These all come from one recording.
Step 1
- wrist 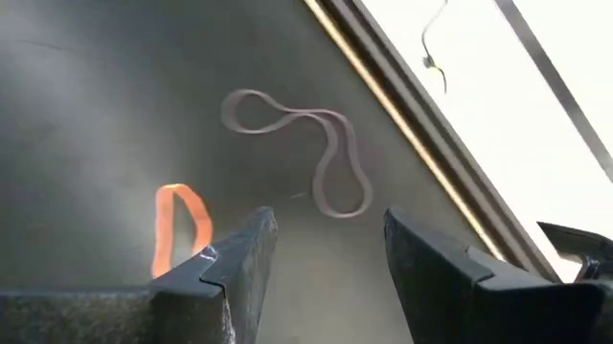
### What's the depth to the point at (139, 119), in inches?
8.1 in

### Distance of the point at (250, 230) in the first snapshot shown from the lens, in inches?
3.4 in

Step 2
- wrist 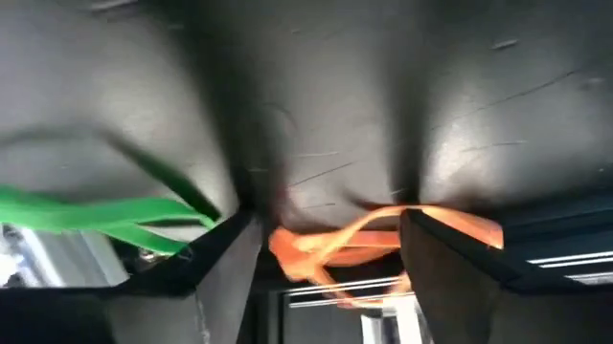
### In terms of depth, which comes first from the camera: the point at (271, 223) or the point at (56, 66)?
the point at (56, 66)

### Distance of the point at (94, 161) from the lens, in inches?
3.1 in

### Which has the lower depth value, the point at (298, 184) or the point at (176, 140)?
the point at (176, 140)

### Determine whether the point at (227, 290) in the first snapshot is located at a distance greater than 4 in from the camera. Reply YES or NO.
NO

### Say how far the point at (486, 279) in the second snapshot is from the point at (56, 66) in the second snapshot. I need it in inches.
3.5 in

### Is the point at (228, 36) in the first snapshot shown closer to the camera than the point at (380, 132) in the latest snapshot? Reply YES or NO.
NO

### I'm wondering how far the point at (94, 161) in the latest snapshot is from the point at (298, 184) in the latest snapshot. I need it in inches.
2.1 in

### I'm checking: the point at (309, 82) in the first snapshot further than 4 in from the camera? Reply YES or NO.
YES

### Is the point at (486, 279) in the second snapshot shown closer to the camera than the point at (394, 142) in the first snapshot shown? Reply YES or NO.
YES

